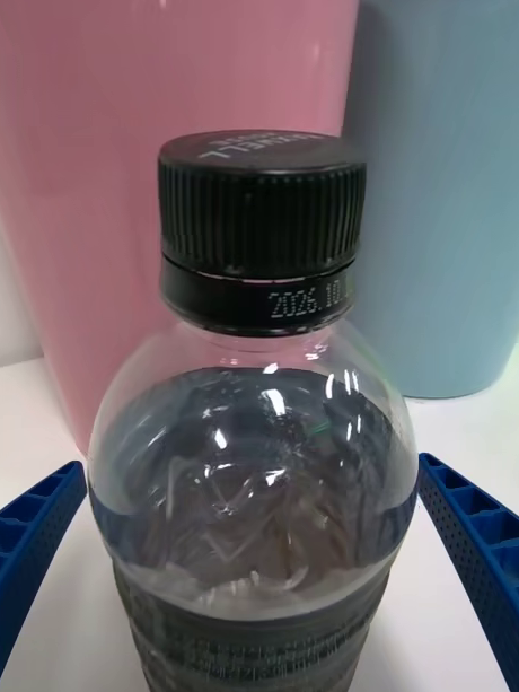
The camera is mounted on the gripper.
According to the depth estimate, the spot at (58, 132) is 132 millimeters from the camera.
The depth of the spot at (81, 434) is 237 millimeters.
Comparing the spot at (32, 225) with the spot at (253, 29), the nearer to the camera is the spot at (253, 29).
